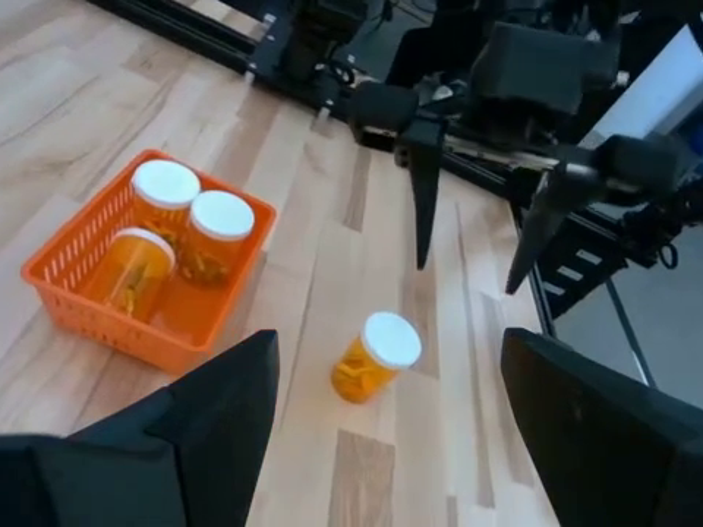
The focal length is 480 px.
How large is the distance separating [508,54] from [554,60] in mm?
21

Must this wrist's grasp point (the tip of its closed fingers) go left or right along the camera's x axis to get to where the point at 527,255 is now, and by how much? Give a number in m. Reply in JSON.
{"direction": "right", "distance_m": 0.096}

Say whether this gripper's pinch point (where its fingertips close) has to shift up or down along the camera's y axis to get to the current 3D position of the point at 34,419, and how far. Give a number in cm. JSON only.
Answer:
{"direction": "down", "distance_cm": 6.9}

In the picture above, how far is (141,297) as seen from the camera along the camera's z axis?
1.060ft

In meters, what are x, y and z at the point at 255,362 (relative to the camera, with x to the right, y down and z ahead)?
(-0.018, 0.018, 0.087)

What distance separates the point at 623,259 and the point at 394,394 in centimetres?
57.2

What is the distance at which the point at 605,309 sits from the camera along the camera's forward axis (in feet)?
7.880

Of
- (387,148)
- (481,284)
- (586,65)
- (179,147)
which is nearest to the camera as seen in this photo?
(586,65)

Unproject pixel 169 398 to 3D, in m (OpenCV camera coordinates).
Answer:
(-0.027, 0.020, 0.071)

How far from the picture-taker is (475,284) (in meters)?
0.542

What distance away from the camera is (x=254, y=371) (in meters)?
0.086

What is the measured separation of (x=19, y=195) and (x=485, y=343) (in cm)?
43.0

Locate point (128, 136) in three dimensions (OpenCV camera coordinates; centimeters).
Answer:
(-21.5, -12.2, 45.5)

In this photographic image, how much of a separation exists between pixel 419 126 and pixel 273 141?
1.025ft

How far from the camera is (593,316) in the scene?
7.539 feet

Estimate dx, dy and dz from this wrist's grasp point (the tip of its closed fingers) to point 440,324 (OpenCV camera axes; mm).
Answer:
(78, 40, 362)

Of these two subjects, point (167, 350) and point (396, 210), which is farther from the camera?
point (396, 210)

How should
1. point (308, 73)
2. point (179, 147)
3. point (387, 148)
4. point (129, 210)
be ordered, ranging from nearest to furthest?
1. point (387, 148)
2. point (129, 210)
3. point (179, 147)
4. point (308, 73)

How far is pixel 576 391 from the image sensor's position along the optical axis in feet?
0.248

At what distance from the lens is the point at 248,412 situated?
3.32 inches

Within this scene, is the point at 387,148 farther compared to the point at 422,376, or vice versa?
the point at 422,376

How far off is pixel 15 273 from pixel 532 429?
347 millimetres

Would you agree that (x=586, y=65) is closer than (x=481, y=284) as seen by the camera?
Yes

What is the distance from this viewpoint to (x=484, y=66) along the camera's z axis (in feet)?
0.779

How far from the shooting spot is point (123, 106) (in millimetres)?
481

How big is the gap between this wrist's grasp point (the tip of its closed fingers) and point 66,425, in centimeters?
25.0

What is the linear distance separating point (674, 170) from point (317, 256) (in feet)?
0.966
